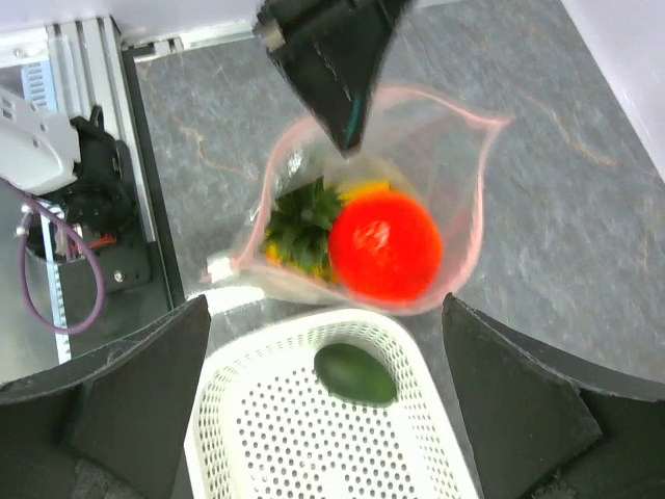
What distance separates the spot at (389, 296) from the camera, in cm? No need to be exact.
27
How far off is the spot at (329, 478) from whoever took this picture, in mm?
445
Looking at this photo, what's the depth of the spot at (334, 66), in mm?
227
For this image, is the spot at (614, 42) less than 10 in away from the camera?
nope
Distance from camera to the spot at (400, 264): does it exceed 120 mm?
yep
